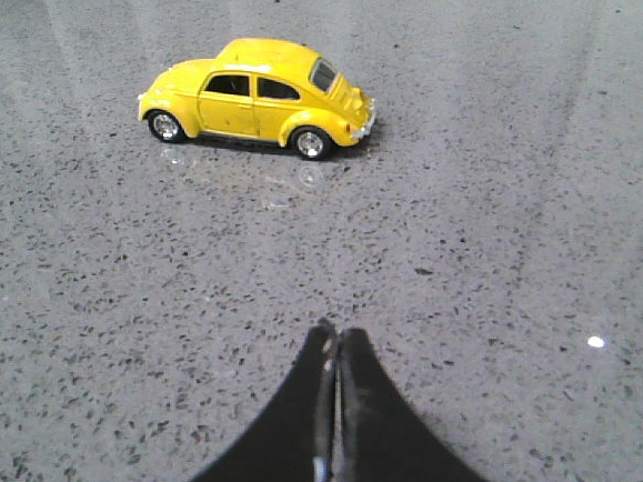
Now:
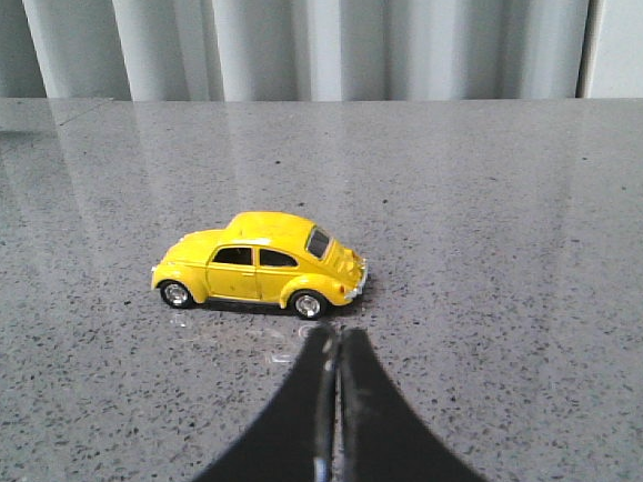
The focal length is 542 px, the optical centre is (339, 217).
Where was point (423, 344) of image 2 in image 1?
[433, 188]
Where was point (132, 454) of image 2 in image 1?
[121, 279]
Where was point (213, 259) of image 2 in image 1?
[206, 88]
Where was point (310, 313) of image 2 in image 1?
[312, 153]
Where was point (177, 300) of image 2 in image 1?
[166, 133]
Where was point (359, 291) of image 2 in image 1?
[366, 131]
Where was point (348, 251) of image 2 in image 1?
[355, 89]
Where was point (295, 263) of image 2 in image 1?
[298, 96]
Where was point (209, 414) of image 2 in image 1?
[203, 245]
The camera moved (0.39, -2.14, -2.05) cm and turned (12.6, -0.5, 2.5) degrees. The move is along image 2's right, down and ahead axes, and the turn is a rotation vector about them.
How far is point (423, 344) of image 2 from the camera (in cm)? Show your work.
Match in image 1: (433, 188)
Lens distortion: small
With the camera's turn undone = (433, 188) rotated by (-12.6, 0.5, -2.5) degrees = (440, 304)
Disparity in y = 304 - 344 = -40 px
Pixels from centre = 304 - 217 = 87 px
Depth = (focal length * move down - pixels from centre * move ahead) / disparity = (542 * (-2.14) - 87 * (-2.05)) / (-40) = (-1159.88 - (-178.35)) / (-40) = -981.53 / (-40) = 24.5 cm
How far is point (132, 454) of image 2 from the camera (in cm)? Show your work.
Match in image 1: (121, 279)
Lens distortion: small
With the camera's turn undone = (121, 279) rotated by (-12.6, 0.5, -2.5) degrees = (121, 415)
Disparity in y = 415 - 454 = -39 px
Pixels from centre = 415 - 217 = 198 px
Depth = (focal length * move down - pixels from centre * move ahead) / disparity = (542 * (-2.14) - 198 * (-2.05)) / (-39) = (-1159.88 - (-405.9)) / (-39) = -753.98 / (-39) = 19.3 cm
